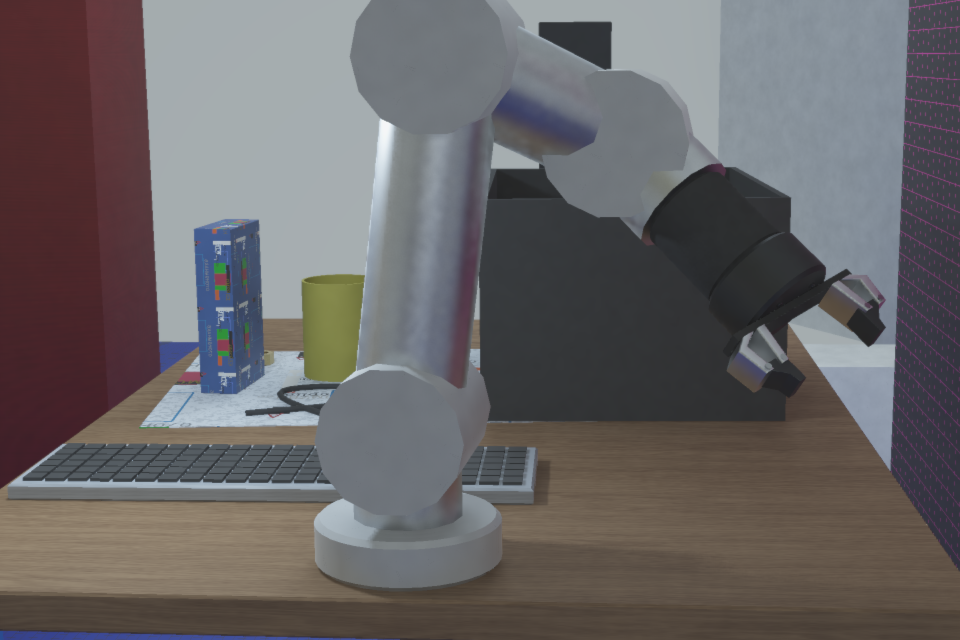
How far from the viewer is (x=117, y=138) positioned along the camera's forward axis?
10.941 feet

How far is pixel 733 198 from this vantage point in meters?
1.011

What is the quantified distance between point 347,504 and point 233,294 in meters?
0.545

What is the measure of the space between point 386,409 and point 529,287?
471mm

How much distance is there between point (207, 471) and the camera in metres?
1.242

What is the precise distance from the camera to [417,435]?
988 millimetres

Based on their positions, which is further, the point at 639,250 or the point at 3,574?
the point at 639,250

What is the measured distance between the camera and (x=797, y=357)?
1.760 meters

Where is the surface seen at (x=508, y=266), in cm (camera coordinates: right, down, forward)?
(2.8, -5.2, 143.4)

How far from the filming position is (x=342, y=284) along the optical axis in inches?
64.23

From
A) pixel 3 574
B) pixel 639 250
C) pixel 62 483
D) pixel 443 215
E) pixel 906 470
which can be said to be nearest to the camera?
pixel 443 215

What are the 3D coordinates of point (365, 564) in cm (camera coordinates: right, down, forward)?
(-7.8, 16.6, 100.0)

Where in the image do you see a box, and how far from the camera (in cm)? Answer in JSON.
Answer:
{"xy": [229, 305], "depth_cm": 157.4}

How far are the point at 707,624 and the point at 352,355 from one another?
75.2cm

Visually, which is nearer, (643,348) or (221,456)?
(221,456)

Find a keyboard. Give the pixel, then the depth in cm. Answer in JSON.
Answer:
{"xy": [238, 474], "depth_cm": 122.7}

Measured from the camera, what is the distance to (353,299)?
163.6 centimetres

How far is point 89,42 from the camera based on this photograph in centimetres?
315.0

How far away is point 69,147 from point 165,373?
5.336 feet
